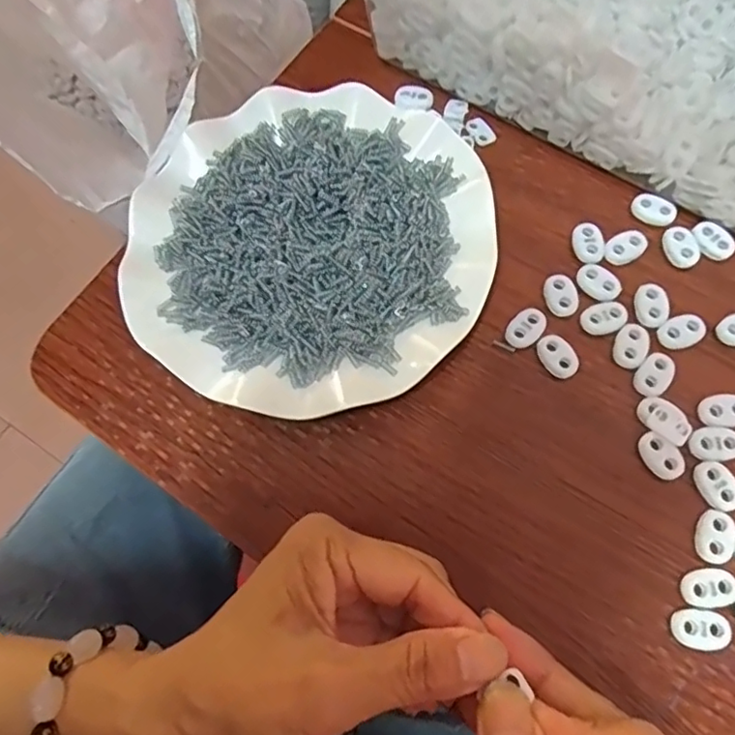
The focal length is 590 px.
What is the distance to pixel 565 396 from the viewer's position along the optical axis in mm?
286

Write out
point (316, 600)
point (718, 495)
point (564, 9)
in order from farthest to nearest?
point (564, 9), point (718, 495), point (316, 600)

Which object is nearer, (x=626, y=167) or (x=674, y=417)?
(x=674, y=417)

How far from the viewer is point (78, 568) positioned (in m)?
0.397

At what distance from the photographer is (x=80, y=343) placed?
31.1cm

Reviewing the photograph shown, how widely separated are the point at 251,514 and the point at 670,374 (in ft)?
0.689

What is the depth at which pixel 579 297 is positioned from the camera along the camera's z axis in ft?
0.974

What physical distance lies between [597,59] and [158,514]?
383mm

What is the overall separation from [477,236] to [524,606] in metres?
0.175

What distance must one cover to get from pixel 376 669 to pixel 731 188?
0.280 meters

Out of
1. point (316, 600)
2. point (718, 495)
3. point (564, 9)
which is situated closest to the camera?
point (316, 600)

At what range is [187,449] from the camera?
0.956 feet

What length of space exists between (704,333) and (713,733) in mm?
173

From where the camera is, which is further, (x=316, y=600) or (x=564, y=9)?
(x=564, y=9)

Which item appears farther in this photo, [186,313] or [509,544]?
[186,313]

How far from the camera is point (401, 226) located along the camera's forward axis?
0.300 meters

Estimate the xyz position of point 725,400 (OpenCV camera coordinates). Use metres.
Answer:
(0.167, 0.016, 0.274)

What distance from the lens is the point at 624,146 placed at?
303 millimetres

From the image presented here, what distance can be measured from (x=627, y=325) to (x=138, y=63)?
497mm

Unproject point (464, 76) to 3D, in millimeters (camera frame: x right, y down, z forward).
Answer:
(55, -164, 333)

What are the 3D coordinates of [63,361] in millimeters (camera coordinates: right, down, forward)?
(-161, -3, 311)

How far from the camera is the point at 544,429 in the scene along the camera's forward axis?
0.282m

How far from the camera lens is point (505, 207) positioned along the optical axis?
321 millimetres
